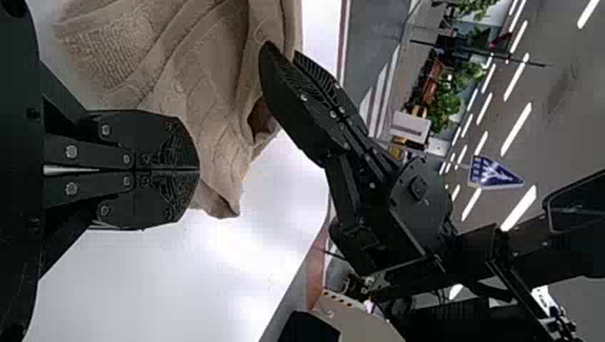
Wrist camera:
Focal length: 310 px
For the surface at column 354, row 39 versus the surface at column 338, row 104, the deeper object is the surface at column 354, row 39.
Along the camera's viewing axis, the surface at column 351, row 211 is 0.6 feet out.
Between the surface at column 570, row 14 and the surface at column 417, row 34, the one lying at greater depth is the surface at column 417, row 34.
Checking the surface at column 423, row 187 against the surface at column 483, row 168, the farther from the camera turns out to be the surface at column 483, row 168.
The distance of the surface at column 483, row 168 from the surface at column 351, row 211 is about 11.5 feet.
